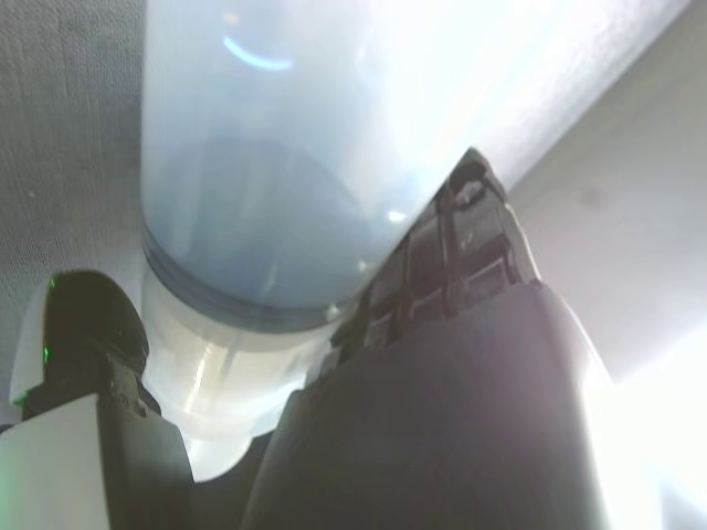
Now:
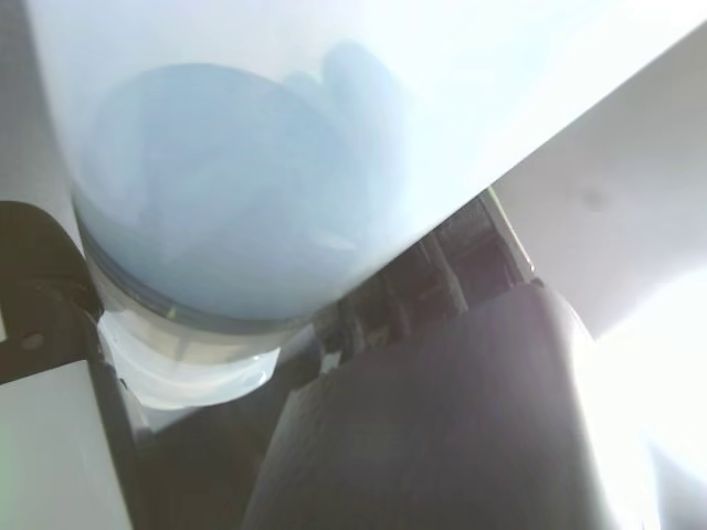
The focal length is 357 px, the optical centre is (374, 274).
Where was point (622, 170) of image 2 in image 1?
[646, 224]
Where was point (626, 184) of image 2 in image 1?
[651, 238]
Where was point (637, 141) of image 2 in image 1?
[661, 198]
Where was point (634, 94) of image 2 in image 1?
[656, 154]
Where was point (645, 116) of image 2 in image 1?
[668, 174]
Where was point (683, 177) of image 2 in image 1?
out of view
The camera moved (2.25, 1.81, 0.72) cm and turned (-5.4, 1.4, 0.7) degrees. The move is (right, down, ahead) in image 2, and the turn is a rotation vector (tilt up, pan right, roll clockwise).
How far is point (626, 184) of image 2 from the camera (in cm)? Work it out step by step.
In image 1: (651, 238)
Lens distortion: small
Corrected for the turn = (651, 238) rotated by (5.4, -1.4, -0.7) degrees = (640, 201)
Shift in y = 201 - 184 = 17 px
Pixels from centre = 201 - 274 = -73 px
Depth = (focal length * move down - pixels from centre * move ahead) / shift = (357 * 1.81 - (-73) * 0.72) / 17 = (646.17 - (-52.56)) / 17 = 698.73 / 17 = 41.1 cm
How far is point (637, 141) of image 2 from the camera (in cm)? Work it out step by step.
In image 1: (661, 198)
Lens distortion: small
Corrected for the turn = (661, 198) rotated by (5.4, -1.4, -0.7) degrees = (653, 160)
Shift in y = 160 - 141 = 19 px
Pixels from centre = 160 - 274 = -114 px
Depth = (focal length * move down - pixels from centre * move ahead) / shift = (357 * 1.81 - (-114) * 0.72) / 19 = (646.17 - (-82.08)) / 19 = 728.25 / 19 = 38.3 cm
